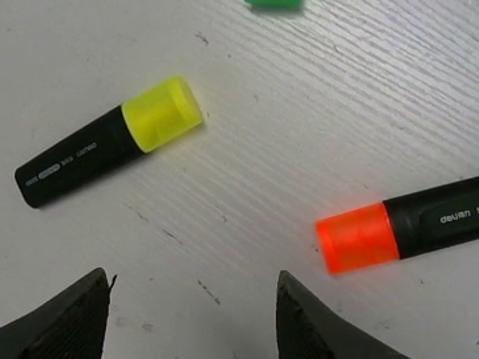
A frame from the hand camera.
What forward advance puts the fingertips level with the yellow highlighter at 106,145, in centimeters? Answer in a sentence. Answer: Depth-wise, along the approach, the yellow highlighter at 106,145 lies in front of the fingers by 10.8 cm.
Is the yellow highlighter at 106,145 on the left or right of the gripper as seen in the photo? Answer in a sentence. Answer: Relative to the end effector, the yellow highlighter at 106,145 falls on the left.
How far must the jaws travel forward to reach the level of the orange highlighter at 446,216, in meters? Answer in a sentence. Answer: The orange highlighter at 446,216 lies ahead of the gripper tips, along the gripper axis, by 0.060 m.
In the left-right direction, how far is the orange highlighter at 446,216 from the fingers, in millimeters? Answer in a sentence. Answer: The TCP must translate sideways to align with the orange highlighter at 446,216, by 105 mm to the right.
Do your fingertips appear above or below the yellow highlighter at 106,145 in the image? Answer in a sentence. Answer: The fingertips appear below the yellow highlighter at 106,145 in the image.
